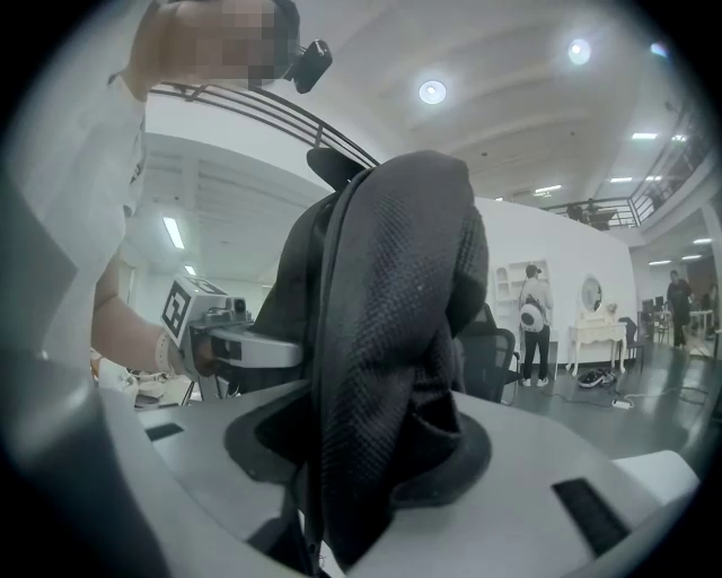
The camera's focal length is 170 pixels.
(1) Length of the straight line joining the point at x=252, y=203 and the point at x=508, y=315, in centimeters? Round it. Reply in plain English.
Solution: The distance separating the point at x=252, y=203 and the point at x=508, y=315 is roughly 413 centimeters.
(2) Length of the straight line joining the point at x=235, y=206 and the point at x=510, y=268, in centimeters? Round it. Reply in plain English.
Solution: The distance separating the point at x=235, y=206 and the point at x=510, y=268 is roughly 423 centimeters.
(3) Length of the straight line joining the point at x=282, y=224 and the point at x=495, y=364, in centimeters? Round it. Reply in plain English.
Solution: The distance separating the point at x=282, y=224 and the point at x=495, y=364 is roughly 277 centimeters.
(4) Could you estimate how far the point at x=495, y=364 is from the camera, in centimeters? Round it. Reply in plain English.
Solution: The point at x=495, y=364 has a depth from the camera of 68 centimeters.
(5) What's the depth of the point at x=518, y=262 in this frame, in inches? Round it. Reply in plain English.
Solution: In camera coordinates, the point at x=518, y=262 has a depth of 89 inches.
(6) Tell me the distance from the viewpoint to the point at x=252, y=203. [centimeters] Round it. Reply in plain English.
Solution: Seen from the camera, the point at x=252, y=203 lies at a depth of 176 centimeters.
